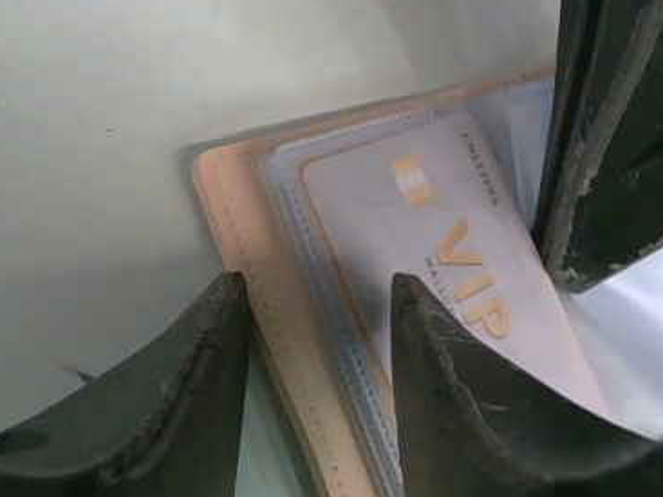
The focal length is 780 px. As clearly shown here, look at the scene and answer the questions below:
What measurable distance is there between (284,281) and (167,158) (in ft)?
0.111

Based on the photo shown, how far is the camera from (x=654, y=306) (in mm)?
209

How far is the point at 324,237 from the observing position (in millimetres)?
160

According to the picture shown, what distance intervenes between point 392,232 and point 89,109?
0.221 feet

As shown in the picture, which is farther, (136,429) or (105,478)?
(136,429)

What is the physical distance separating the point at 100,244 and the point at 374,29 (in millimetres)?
88

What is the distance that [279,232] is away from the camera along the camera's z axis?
15.8 cm

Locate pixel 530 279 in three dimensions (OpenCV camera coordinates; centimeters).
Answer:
(4.7, 0.7, 18.5)

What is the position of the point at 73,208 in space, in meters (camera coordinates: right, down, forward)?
(-0.048, -0.007, 0.143)

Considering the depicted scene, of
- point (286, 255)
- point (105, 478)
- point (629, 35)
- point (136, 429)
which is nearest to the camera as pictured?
point (105, 478)

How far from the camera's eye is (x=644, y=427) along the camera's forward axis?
20.0 centimetres

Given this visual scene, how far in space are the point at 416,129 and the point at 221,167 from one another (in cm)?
4.9

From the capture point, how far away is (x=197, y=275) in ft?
0.500

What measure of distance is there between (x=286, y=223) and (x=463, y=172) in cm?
4.8

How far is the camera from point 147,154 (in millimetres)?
152

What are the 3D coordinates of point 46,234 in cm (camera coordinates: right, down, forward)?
(-5.1, -0.3, 13.9)

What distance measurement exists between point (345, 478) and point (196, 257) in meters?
0.052

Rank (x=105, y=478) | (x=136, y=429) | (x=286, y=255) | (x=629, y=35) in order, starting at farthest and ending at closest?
(x=286, y=255) → (x=629, y=35) → (x=136, y=429) → (x=105, y=478)

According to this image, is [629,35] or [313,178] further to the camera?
[313,178]

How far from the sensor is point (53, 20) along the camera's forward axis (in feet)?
0.485

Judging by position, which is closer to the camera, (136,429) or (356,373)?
(136,429)

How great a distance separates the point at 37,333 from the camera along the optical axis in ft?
0.443

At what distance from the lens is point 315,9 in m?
0.181
